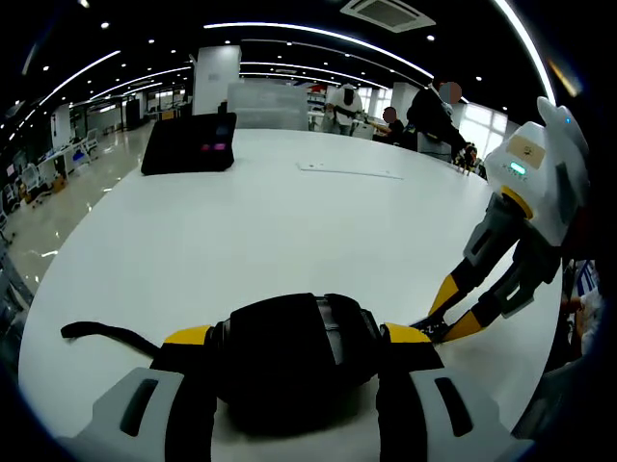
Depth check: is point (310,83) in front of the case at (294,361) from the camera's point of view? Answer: No
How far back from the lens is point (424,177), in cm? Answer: 63.6 centimeters
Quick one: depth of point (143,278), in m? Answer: 0.165 meters
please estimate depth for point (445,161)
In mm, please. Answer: 1236 millimeters
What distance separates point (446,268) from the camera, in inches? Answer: 9.4 inches
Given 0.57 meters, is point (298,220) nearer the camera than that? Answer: Yes
